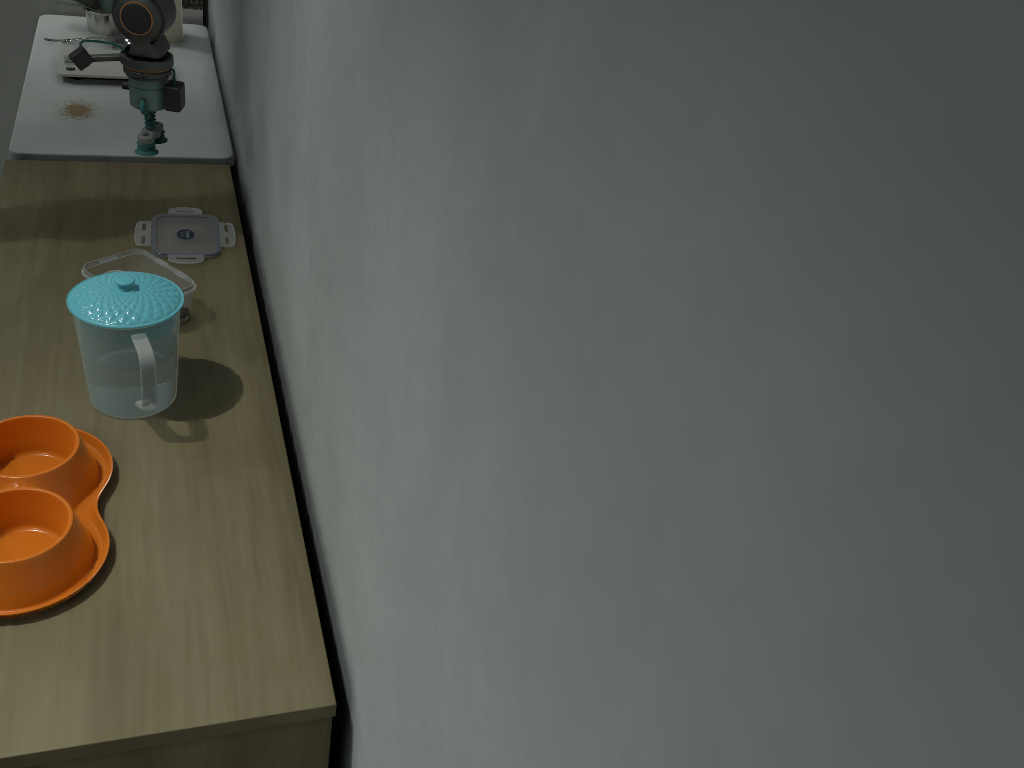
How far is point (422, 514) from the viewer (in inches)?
24.22

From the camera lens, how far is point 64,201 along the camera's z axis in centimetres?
159.3

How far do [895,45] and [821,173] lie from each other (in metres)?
0.03

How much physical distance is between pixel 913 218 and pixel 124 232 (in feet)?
4.99

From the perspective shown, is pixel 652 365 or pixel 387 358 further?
pixel 387 358

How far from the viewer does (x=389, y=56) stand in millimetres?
637

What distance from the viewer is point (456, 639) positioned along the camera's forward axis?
555 millimetres

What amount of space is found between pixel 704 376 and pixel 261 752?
0.76 meters

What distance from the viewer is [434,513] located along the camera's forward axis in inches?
23.11

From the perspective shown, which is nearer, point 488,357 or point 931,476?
point 931,476

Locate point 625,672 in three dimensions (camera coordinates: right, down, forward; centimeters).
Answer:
(4.0, 10.2, 34.6)

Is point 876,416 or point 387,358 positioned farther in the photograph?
point 387,358

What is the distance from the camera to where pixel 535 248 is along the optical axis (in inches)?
16.05

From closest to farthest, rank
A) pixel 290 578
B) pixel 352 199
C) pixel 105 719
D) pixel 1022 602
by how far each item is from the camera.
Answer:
1. pixel 1022 602
2. pixel 352 199
3. pixel 105 719
4. pixel 290 578

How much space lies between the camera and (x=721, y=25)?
0.27 meters

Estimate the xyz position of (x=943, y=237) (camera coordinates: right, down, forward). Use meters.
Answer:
(0.086, -0.029, 0.196)

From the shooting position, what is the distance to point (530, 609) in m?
0.44

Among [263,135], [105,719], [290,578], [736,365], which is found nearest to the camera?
[736,365]

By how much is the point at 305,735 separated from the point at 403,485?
14.86 inches

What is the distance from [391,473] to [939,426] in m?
0.53

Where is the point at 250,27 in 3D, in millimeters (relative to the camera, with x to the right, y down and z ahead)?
(-396, -539, 1478)

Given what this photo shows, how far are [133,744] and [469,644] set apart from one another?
1.518ft

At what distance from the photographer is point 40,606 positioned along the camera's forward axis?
36.41 inches
